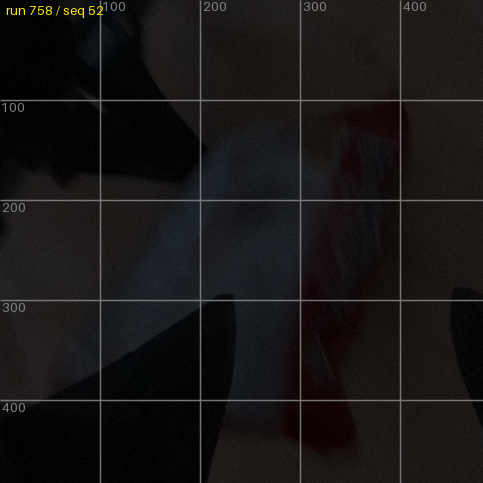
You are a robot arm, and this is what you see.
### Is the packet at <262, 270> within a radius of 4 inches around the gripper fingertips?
yes

